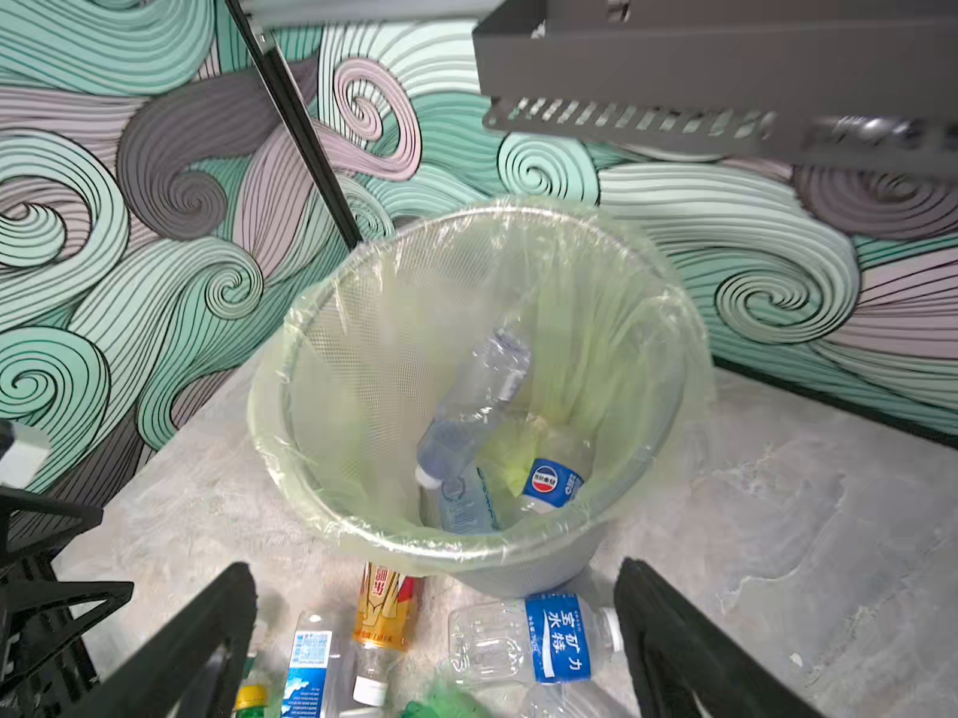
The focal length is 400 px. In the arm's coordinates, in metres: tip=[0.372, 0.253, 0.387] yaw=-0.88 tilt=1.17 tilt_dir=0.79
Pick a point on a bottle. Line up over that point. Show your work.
Bottle: pixel (542, 639)
Going straight down, the gripper lands at: (517, 673)
Error right in the picture: about 0.024 m
Error up in the picture: about 0.021 m
Picture right, in the arm's axes = (cos(yaw), sin(yaw)) = (cos(-0.88), sin(-0.88)) = (0.637, -0.771)
Picture up, in the arm's axes = (-sin(yaw), cos(yaw)) = (0.771, 0.637)
Move = error right * picture right + error up * picture up = 0.024 * (0.637, -0.771) + 0.021 * (0.771, 0.637) = (0.031, -0.005) m
Target = tip + move = (0.372, 0.253) + (0.031, -0.005) = (0.403, 0.248) m
Distance to move = sqrt(0.031^2 + (-0.005)^2) = 0.031 m
Lined up to begin with (within 0.02 m)? 0.031 >= 0.02, so no
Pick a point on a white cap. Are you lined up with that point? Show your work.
White cap: pixel (370, 689)
Going straight down, the gripper lands at: (517, 673)
Error right in the picture: about -0.136 m
Error up in the picture: about -0.008 m
Picture right, in the arm's axes = (cos(yaw), sin(yaw)) = (cos(-0.88), sin(-0.88)) = (0.637, -0.771)
Picture up, in the arm's axes = (-sin(yaw), cos(yaw)) = (0.771, 0.637)
Move = error right * picture right + error up * picture up = -0.136 * (0.637, -0.771) + (-0.008) * (0.771, 0.637) = (-0.093, 0.100) m
Target = tip + move = (0.372, 0.253) + (-0.093, 0.100) = (0.279, 0.353) m
Distance to move = sqrt((-0.093)^2 + 0.100^2) = 0.137 m
Lined up (within 0.02 m)? 0.137 >= 0.02, so no
